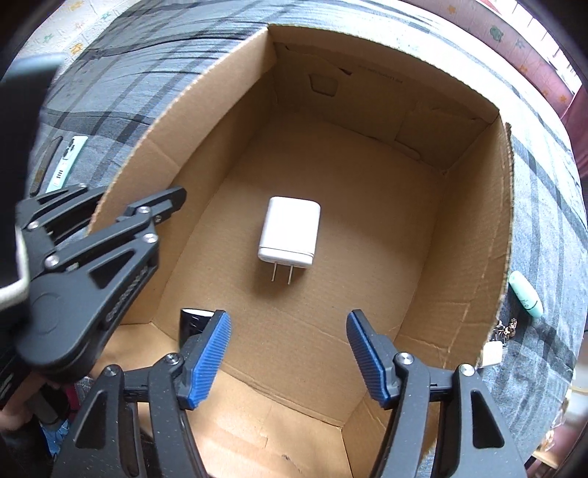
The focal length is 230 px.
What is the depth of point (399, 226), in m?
0.192
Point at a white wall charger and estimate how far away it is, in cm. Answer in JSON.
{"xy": [288, 232], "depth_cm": 17.0}
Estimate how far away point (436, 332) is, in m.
0.119
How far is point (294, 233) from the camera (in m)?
0.170
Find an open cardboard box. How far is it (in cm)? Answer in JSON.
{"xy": [473, 227], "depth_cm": 11.8}
